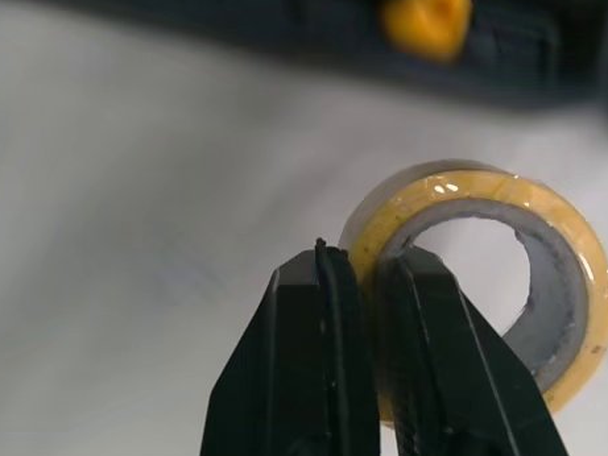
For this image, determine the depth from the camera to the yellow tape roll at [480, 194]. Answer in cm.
8.7 cm
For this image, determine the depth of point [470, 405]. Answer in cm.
6.1 cm
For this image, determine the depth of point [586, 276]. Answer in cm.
8.9 cm
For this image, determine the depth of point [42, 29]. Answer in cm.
14.8 cm
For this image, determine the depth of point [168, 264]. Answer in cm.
15.1 cm
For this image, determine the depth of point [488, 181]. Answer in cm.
8.7 cm
